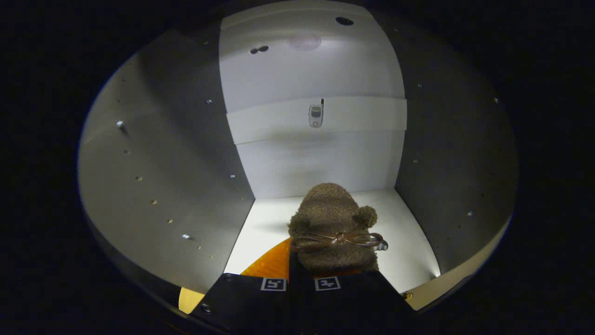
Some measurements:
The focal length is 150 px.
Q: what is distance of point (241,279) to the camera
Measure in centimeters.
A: 5.8 cm
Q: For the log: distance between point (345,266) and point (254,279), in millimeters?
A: 61 mm
